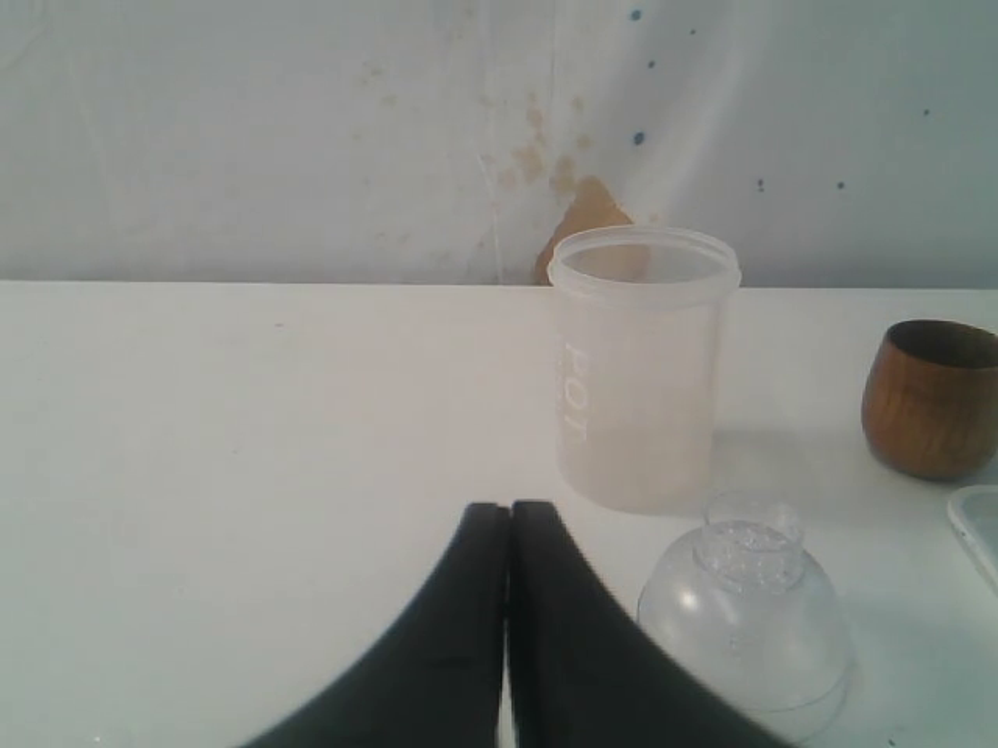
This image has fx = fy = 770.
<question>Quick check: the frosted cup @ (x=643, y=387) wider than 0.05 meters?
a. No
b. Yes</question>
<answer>b</answer>
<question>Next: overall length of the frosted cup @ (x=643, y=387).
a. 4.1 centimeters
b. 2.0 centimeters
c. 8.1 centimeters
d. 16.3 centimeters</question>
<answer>d</answer>
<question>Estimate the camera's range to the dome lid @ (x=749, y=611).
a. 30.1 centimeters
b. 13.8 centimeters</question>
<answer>a</answer>
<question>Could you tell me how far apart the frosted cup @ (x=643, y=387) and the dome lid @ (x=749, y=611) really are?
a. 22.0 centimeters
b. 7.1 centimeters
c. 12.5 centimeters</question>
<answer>c</answer>
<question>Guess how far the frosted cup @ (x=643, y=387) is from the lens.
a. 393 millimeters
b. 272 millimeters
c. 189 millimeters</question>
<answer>a</answer>
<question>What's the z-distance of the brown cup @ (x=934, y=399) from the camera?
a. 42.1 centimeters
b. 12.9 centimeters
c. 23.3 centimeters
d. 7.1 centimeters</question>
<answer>a</answer>
